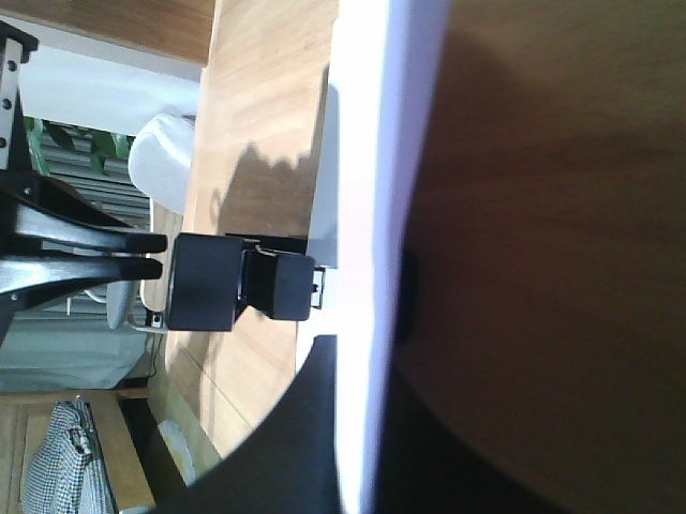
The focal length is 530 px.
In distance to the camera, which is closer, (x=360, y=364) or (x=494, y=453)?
(x=360, y=364)

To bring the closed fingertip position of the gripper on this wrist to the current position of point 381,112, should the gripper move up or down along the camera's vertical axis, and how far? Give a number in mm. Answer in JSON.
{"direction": "up", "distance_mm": 46}

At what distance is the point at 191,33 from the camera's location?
19.21 inches

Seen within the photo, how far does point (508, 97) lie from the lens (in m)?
0.171

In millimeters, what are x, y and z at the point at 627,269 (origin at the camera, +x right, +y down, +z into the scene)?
(71, 7, 135)

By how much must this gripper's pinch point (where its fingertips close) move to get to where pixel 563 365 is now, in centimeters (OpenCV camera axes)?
(6.0, 0.4, 2.6)

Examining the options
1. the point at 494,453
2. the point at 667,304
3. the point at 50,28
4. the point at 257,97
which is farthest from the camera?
the point at 50,28

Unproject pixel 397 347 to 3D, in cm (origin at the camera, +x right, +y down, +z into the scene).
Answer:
(2.1, 4.2, 20.9)

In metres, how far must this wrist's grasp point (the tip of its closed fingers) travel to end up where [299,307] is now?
0.062

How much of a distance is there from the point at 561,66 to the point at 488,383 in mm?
98

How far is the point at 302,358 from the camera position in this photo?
0.282 m

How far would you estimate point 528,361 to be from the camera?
15.5 cm

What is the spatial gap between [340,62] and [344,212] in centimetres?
22.7

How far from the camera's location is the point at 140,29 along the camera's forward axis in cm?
47.2

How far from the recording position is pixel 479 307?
0.172 metres

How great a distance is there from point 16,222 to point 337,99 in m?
0.169

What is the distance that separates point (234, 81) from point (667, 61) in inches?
13.68

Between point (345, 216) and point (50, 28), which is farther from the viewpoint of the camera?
point (50, 28)

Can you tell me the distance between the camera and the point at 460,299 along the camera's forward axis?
180mm

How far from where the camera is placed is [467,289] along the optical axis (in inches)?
6.99

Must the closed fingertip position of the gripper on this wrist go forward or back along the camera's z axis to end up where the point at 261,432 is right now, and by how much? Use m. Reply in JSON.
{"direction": "back", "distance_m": 0.043}

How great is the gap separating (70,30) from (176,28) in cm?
8.8

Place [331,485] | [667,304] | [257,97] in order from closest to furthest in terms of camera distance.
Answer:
[331,485], [667,304], [257,97]

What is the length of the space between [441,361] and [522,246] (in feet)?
0.170

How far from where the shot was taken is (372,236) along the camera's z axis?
69mm

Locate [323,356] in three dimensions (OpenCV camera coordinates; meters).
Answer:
(-0.004, 0.023, 0.103)

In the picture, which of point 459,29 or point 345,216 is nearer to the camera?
point 345,216
